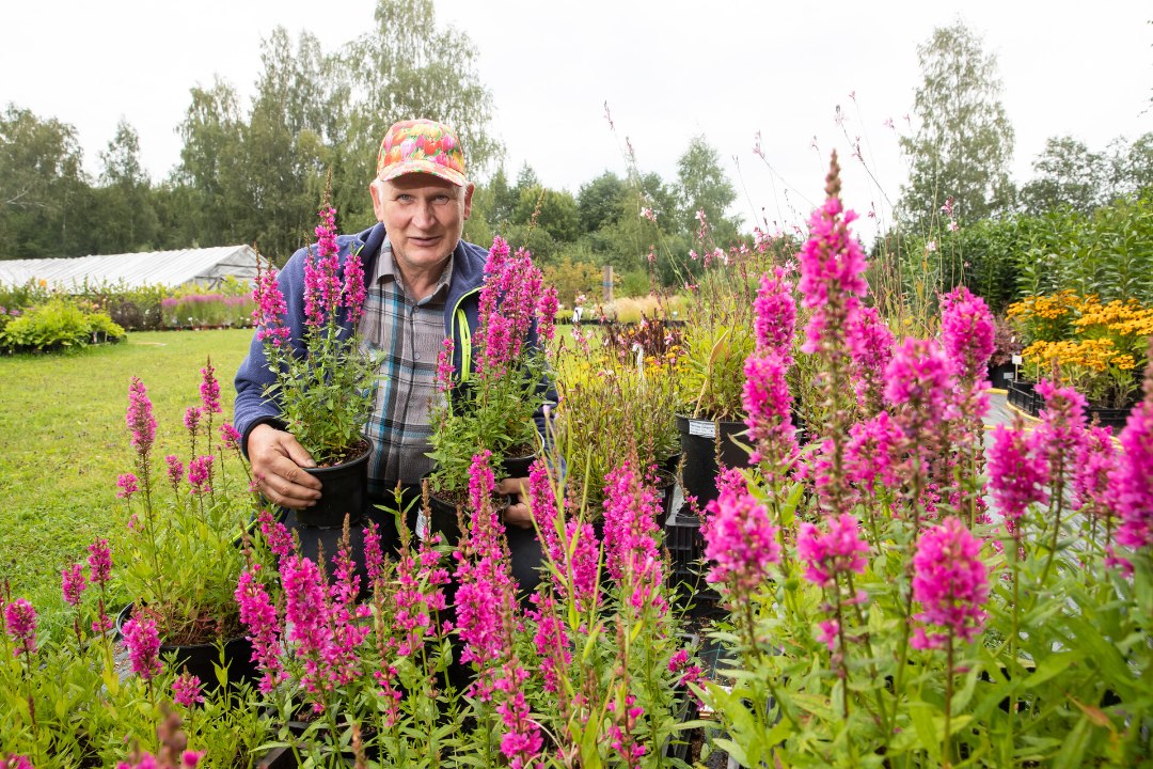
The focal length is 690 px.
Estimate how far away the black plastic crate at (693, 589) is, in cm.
346.1
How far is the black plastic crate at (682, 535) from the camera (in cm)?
349.4
